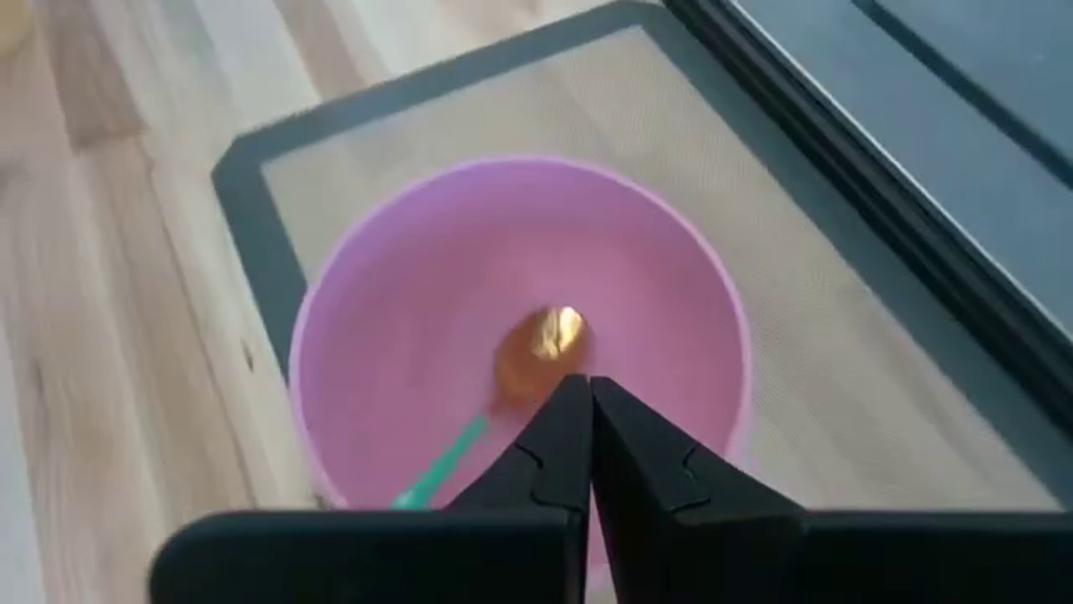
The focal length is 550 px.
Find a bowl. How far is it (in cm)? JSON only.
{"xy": [523, 234], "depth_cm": 21.8}
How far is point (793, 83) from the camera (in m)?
0.313
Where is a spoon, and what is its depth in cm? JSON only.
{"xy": [542, 351], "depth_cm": 22.4}
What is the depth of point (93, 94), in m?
0.311
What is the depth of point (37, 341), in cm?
24.9
